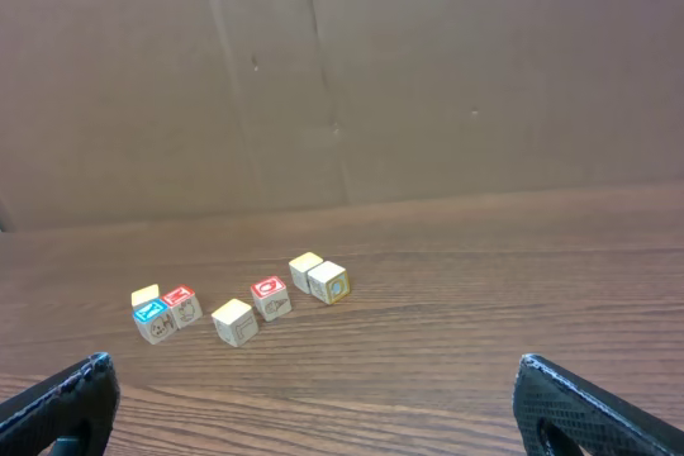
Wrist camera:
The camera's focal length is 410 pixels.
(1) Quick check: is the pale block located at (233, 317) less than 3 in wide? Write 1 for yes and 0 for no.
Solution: 1
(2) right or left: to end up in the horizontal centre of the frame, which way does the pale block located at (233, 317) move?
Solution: Right.
